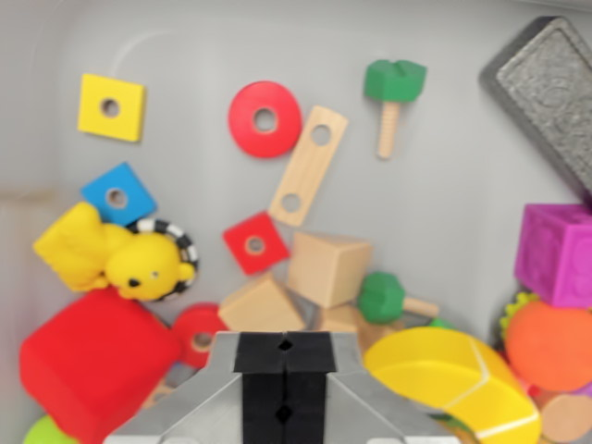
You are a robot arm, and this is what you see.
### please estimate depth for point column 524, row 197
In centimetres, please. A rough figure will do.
33

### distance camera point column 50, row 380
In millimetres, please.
287

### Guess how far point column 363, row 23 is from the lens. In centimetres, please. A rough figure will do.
29

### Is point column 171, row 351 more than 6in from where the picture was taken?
Yes.

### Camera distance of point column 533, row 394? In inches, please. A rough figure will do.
13

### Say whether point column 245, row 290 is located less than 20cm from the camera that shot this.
No.

